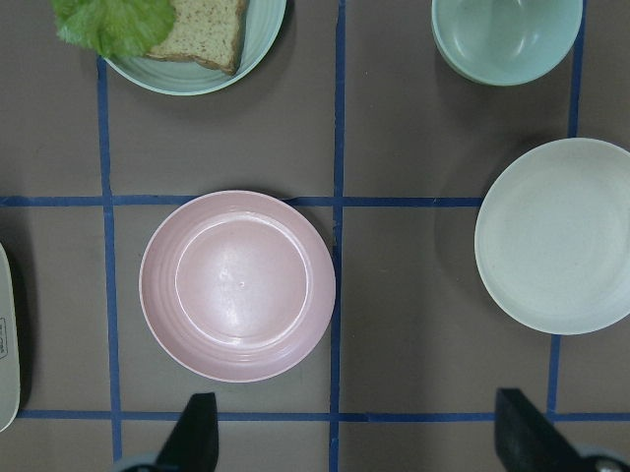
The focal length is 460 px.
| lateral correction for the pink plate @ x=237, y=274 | left |
